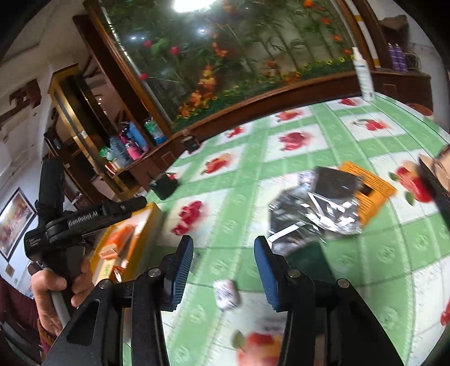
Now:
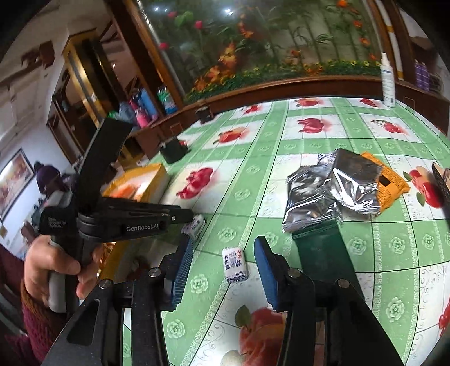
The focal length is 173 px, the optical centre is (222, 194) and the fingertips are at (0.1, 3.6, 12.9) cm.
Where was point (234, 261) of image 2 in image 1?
[226, 293]
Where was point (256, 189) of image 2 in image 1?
[243, 219]
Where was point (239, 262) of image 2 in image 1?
[230, 294]
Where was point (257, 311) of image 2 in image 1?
[250, 335]
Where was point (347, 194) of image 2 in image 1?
[325, 216]
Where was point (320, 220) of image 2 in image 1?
[302, 244]
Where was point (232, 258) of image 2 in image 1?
[223, 290]
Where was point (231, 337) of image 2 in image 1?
[228, 359]
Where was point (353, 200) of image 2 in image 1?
[332, 220]
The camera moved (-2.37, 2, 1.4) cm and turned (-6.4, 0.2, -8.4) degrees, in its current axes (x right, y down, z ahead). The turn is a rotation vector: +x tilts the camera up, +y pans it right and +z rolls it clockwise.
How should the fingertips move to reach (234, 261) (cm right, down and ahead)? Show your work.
Match in image 1: (226, 293)
Lens distortion: too large to triangulate
Depth ≈ 16.0 cm
Right of the camera ≈ 1.2 cm
Down from the camera ≈ 6.6 cm
From the fingertips = (right, down, depth) - fingertips = (1.2, 6.6, 16.0) - (0.1, 3.6, 12.9) = (1.1, 3.0, 3.1) cm
Between the fingers? no
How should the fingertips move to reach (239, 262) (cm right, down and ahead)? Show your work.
Match in image 1: (230, 294)
Lens distortion: too large to triangulate
Depth ≈ 15.8 cm
Right of the camera ≈ 1.7 cm
Down from the camera ≈ 6.6 cm
From the fingertips = (right, down, depth) - fingertips = (1.7, 6.6, 15.8) - (0.1, 3.6, 12.9) = (1.6, 3.0, 2.9) cm
Between the fingers? no
